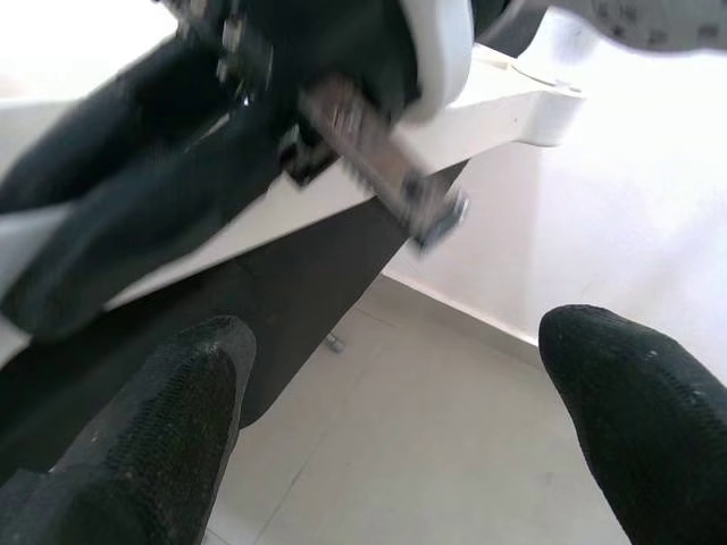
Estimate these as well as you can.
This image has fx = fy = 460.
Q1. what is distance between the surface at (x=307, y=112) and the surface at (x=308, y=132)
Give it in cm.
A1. 0.5 cm or so.

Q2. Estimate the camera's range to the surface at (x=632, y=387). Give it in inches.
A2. That's 2.9 in.

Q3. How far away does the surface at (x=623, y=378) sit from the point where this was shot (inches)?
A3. It's roughly 3.0 in from the lens.

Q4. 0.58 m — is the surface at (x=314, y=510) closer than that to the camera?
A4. no

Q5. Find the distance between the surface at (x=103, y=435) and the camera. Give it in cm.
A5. About 6.2 cm from the camera.

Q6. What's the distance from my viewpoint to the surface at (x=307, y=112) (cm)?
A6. About 10.1 cm.

